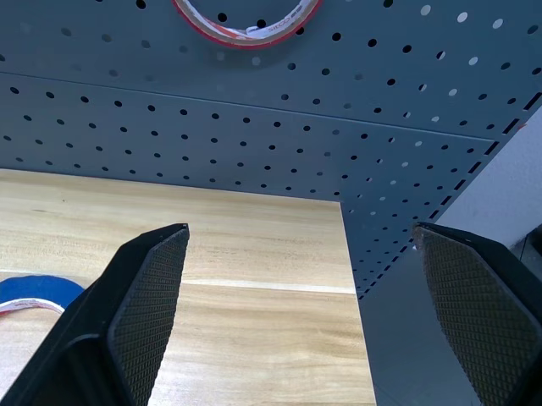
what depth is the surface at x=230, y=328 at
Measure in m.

0.236

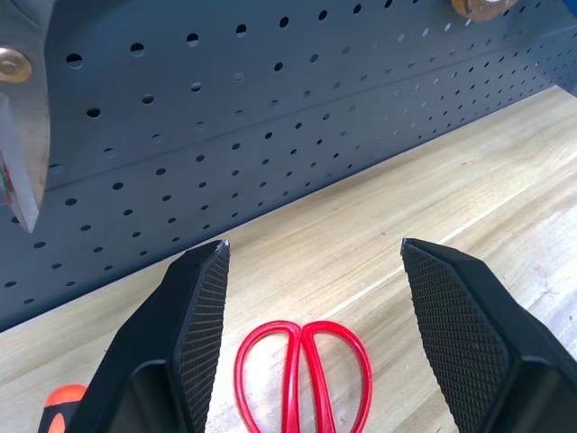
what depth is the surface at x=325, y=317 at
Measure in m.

0.252

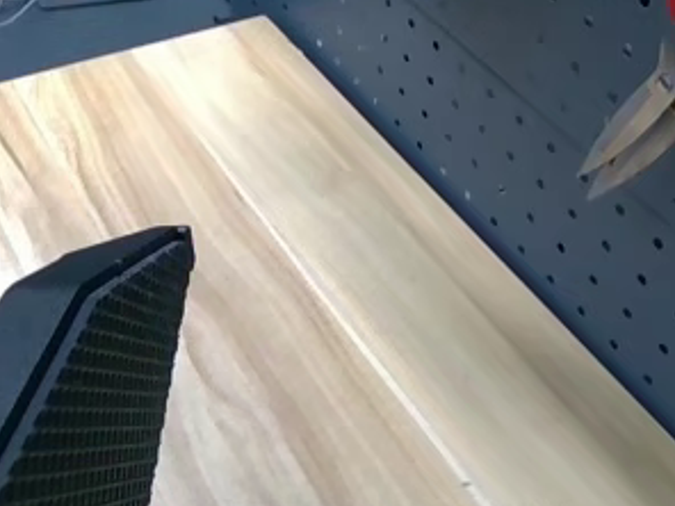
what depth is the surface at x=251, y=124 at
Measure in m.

0.553

